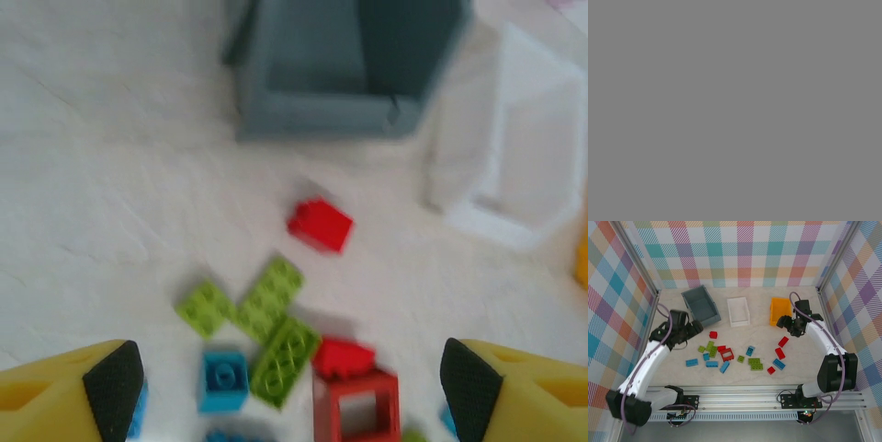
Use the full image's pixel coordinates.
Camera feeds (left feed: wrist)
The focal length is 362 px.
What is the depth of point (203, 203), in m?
0.279
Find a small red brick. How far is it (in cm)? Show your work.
Location: (320, 224)
Edge pixels: (295, 209), (347, 239)
Size in the image = sqrt((347 - 295)^2 + (239 - 209)^2) = 60 px
Physical size ≈ 5.0 cm
Distance from the camera = focal length * physical size / size in the image = 362 * 5.0 / 60 = 30.2 cm
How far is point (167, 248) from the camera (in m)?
0.266
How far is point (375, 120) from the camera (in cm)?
28.0
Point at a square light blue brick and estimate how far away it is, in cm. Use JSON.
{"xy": [223, 378], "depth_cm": 25.8}
